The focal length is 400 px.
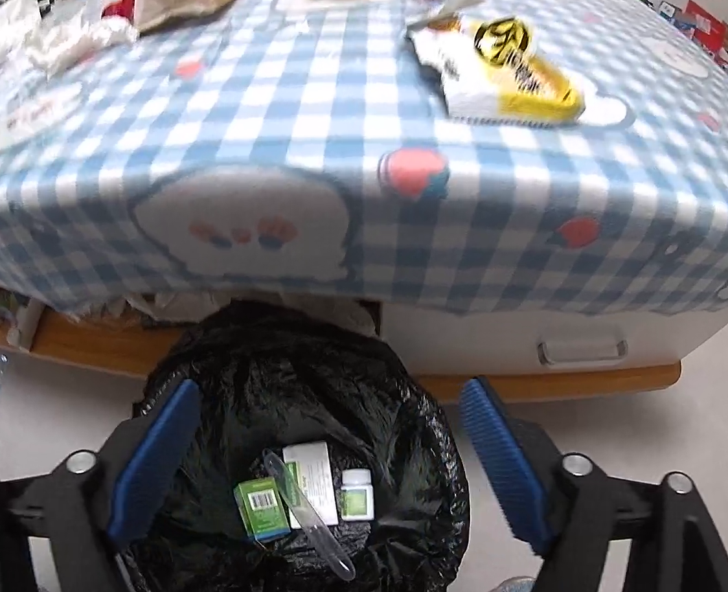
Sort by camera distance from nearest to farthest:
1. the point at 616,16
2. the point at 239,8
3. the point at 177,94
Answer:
the point at 177,94
the point at 239,8
the point at 616,16

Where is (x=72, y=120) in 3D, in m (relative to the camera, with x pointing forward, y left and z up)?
(0.174, 0.173, 0.104)

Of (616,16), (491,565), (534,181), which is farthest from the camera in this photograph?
(491,565)

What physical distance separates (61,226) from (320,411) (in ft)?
0.981

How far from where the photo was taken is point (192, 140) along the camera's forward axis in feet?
0.505

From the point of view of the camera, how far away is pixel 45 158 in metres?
0.156

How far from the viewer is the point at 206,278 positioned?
207mm

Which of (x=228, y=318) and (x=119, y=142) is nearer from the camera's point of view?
(x=119, y=142)

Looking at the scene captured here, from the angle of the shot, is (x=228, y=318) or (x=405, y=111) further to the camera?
(x=228, y=318)

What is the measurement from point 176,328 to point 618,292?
1.418ft

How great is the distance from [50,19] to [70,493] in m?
0.726

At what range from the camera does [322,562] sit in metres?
0.419

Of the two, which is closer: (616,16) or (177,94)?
(177,94)

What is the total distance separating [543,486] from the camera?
69 mm

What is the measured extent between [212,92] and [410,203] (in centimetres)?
11.9

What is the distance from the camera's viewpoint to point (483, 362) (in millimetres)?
376

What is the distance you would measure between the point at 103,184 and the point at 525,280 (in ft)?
0.680

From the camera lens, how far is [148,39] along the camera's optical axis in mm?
230

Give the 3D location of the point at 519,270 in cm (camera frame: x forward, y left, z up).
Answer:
(18.3, -7.6, 1.2)

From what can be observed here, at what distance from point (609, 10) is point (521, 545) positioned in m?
0.688

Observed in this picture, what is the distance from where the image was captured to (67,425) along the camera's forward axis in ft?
1.675

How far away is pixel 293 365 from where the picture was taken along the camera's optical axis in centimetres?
33.4

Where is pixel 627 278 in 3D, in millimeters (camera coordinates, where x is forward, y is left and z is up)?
(184, -145, 8)
